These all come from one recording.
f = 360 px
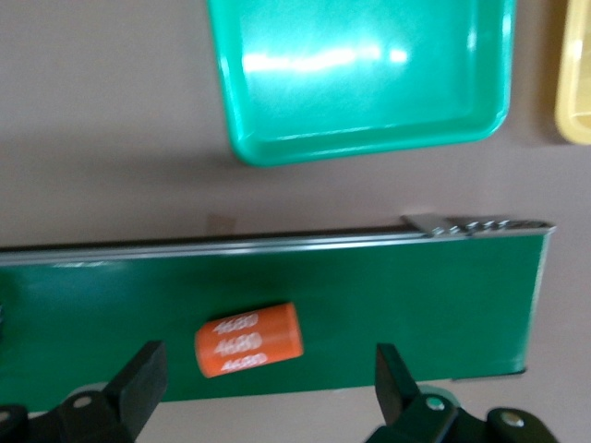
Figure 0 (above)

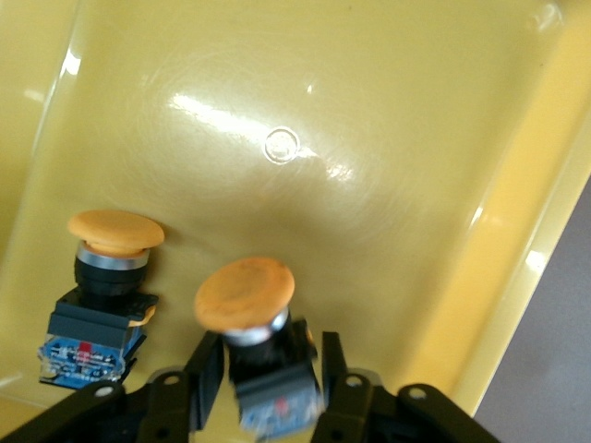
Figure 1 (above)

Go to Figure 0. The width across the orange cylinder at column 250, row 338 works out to 0.046 meters.
